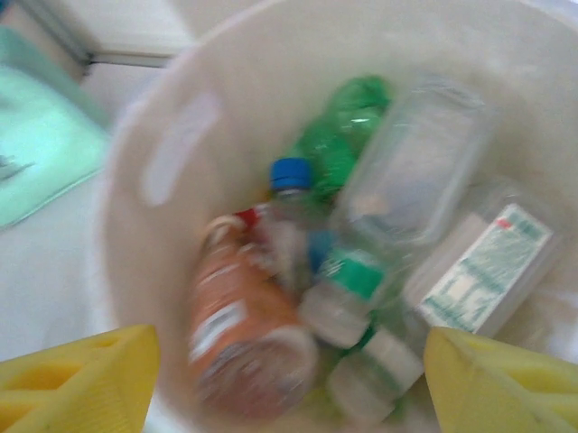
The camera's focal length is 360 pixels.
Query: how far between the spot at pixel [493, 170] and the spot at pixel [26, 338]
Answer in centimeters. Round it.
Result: Around 62 cm.
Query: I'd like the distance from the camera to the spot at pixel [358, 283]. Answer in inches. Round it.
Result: Close to 8 in.
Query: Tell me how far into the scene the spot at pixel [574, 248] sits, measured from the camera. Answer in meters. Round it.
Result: The spot at pixel [574, 248] sits about 0.18 m away.
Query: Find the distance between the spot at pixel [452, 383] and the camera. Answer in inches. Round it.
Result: 3 in or so.
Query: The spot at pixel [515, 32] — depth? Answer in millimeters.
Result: That's 188 mm.
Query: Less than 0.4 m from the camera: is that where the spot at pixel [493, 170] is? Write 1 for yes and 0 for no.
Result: 1
